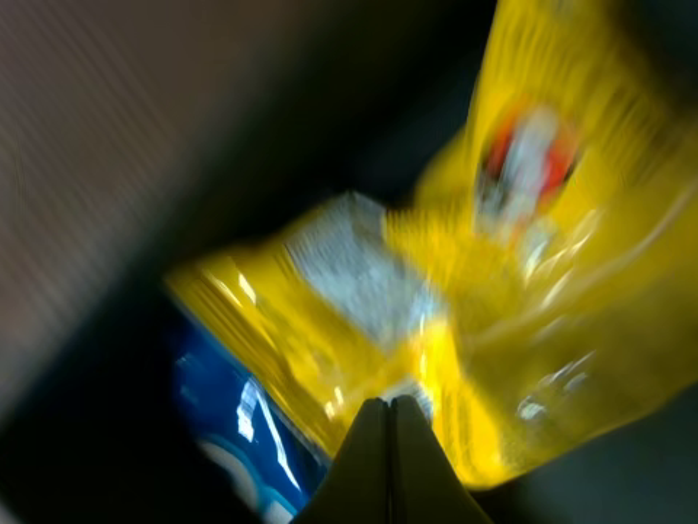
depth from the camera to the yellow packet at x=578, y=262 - 11.8 cm.
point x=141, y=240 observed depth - 18.2 cm.
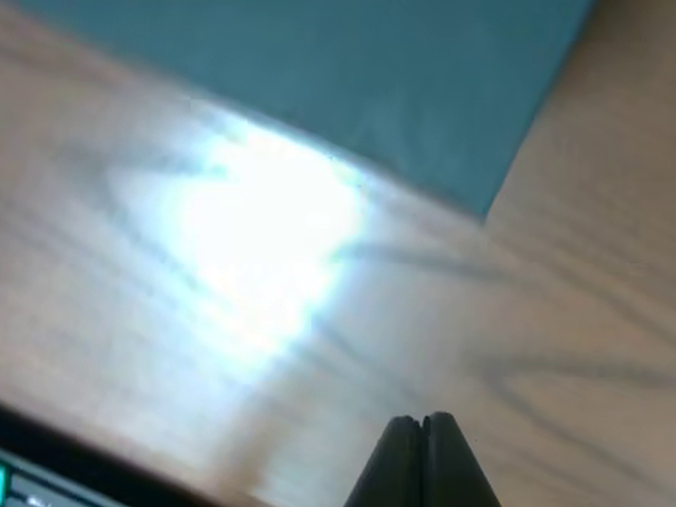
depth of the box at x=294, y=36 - 12.7 cm.
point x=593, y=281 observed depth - 21.9 cm.
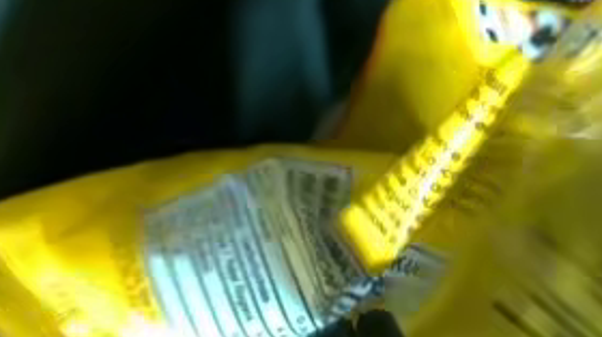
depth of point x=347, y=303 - 10.4 cm.
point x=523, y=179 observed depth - 11.1 cm.
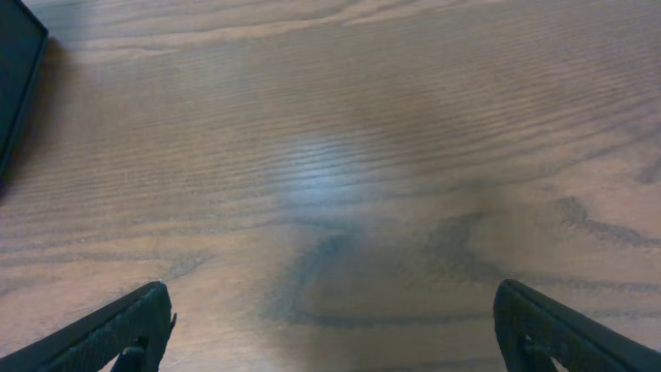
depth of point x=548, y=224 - 18.9 cm.
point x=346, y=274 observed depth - 18.3 cm.
